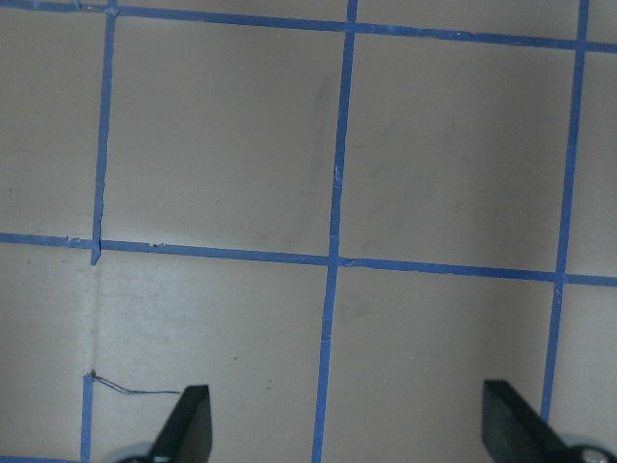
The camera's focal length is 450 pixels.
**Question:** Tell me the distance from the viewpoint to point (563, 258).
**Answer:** 46.8 centimetres

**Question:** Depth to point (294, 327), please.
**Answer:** 47.1 centimetres

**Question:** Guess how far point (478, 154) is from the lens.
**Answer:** 46.2 centimetres

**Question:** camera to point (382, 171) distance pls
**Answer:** 46.3 centimetres

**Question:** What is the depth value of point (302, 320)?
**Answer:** 47.0 centimetres

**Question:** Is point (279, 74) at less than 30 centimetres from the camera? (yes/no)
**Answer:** No

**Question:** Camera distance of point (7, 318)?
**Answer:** 47.0 centimetres

